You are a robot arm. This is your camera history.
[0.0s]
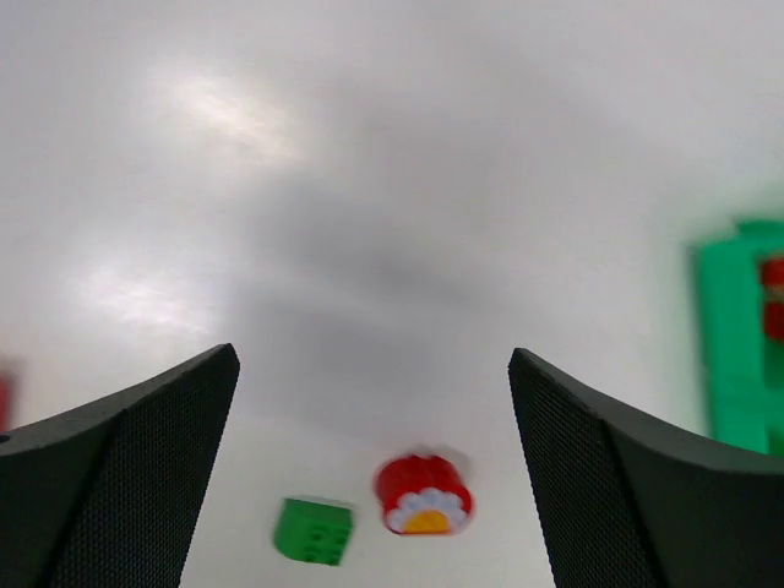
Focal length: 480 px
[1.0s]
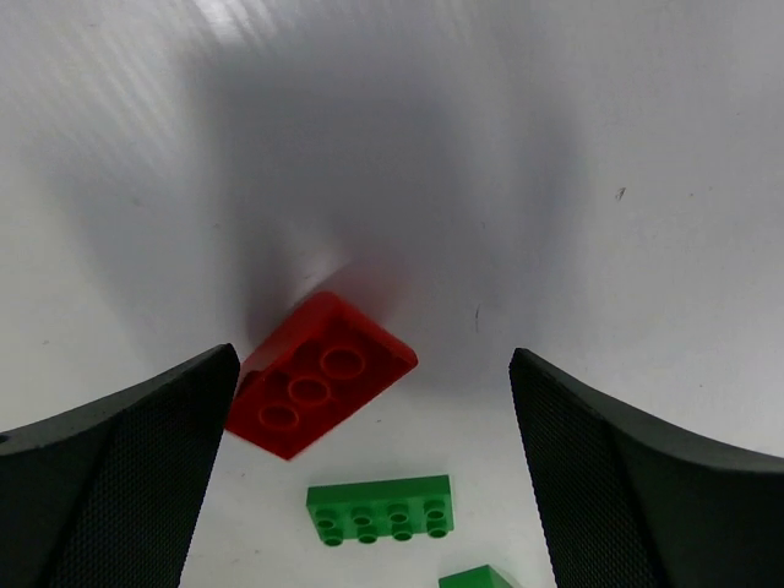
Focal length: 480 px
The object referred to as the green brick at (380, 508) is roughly 2.4 inches long.
